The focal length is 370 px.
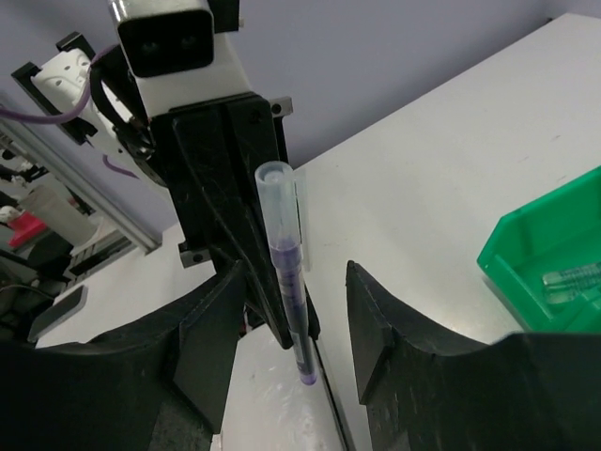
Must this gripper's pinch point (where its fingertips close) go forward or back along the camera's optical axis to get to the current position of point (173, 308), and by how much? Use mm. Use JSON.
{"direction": "back", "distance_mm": 55}

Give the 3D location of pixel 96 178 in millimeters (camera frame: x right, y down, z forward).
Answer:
(-438, -92, 753)

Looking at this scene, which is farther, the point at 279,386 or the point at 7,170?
the point at 7,170

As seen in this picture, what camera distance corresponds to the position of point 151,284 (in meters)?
0.747

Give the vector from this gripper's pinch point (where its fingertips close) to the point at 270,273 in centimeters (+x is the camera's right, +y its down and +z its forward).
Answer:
(-1.2, 0.5, 2.5)

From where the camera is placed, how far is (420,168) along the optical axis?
62.2 cm

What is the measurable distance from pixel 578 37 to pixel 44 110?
2.861 feet

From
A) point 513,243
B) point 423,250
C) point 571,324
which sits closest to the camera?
point 571,324

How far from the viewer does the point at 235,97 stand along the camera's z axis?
19.3 centimetres

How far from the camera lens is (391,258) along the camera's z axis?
1.709 feet

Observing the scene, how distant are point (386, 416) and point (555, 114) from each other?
651 millimetres

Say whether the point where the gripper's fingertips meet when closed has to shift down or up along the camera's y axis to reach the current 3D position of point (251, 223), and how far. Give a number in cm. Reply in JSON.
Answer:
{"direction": "up", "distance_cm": 1.9}

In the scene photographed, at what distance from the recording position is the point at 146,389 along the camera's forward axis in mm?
60

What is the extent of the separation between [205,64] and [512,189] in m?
0.464

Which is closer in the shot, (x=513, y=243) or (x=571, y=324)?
(x=571, y=324)

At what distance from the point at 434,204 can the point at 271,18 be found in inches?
17.47

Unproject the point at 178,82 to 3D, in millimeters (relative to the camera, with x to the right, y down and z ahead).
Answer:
(-67, -73, 190)

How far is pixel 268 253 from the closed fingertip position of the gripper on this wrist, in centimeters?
3.3

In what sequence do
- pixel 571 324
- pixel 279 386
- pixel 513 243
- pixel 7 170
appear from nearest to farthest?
pixel 571 324 → pixel 513 243 → pixel 279 386 → pixel 7 170

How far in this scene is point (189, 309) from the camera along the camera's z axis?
9.4 cm

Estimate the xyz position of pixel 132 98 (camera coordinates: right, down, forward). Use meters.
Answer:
(-0.115, -0.082, 0.239)

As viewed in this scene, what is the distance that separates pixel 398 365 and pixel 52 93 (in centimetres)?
49.0

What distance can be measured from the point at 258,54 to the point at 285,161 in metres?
0.552

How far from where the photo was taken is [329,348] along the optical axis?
46.9cm

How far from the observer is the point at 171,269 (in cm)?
75.2

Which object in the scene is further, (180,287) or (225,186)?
(180,287)

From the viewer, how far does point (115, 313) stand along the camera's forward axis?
736 millimetres
